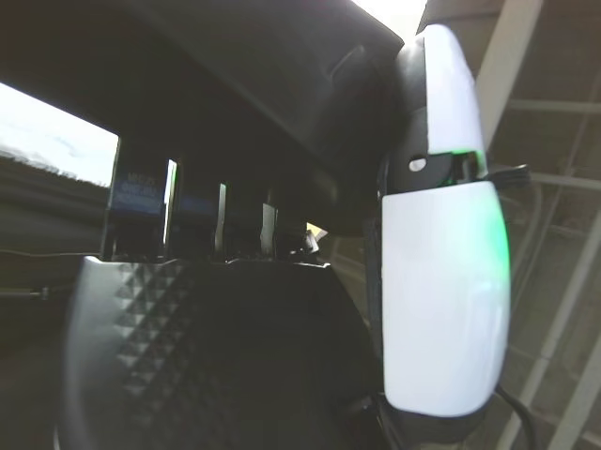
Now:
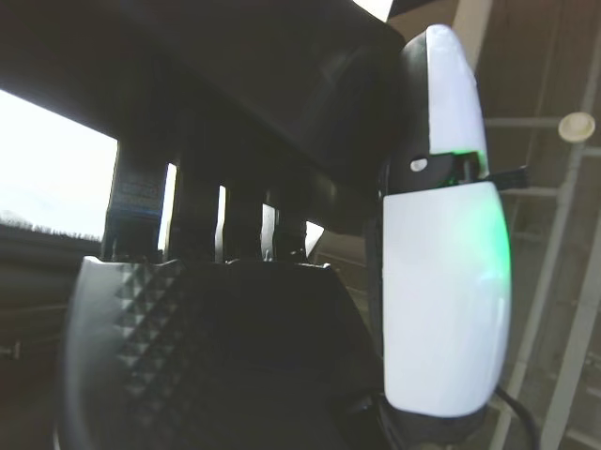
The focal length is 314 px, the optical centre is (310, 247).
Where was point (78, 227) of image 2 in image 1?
[102, 175]
